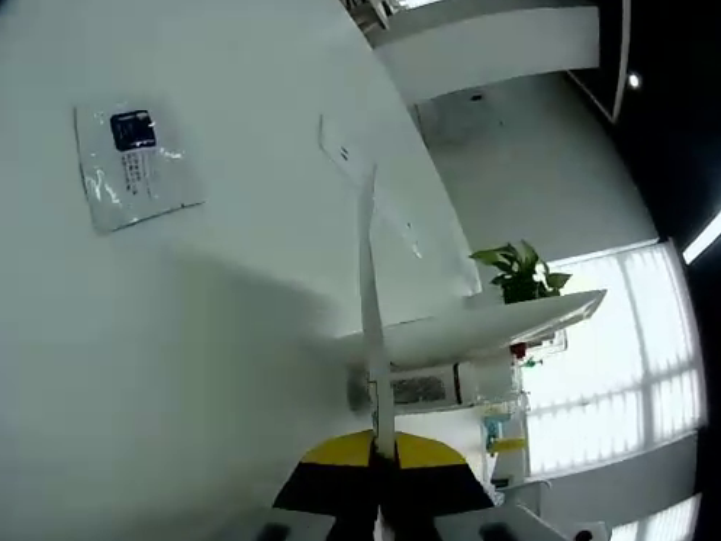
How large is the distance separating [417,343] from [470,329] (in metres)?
0.036

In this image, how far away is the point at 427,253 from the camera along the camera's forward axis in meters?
0.586

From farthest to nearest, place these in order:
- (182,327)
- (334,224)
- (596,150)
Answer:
1. (596,150)
2. (334,224)
3. (182,327)

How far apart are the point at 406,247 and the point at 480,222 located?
2.263 m

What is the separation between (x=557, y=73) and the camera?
99.48 inches

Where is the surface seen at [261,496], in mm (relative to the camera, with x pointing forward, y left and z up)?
(120, 53, -115)

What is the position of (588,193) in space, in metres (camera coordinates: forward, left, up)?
(2.092, -1.978, 0.723)

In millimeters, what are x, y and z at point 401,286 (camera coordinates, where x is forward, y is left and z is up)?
(394, -52, -21)

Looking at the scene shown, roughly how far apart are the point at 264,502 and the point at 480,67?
282.1 cm

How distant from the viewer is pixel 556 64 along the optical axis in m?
1.789

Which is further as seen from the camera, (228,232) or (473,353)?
(473,353)

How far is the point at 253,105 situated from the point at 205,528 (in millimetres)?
262

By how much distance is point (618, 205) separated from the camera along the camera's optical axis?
1.935 meters

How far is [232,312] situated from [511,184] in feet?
9.194

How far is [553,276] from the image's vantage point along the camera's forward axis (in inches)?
36.67

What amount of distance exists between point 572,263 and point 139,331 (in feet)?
8.753

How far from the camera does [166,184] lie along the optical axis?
4.86 inches

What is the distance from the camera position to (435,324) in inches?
7.54

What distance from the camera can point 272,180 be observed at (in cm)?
20.3

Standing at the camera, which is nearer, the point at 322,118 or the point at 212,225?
the point at 212,225

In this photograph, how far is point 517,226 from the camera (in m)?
2.321

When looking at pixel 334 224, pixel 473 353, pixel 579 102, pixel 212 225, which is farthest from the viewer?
pixel 579 102

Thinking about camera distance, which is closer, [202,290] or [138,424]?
[138,424]
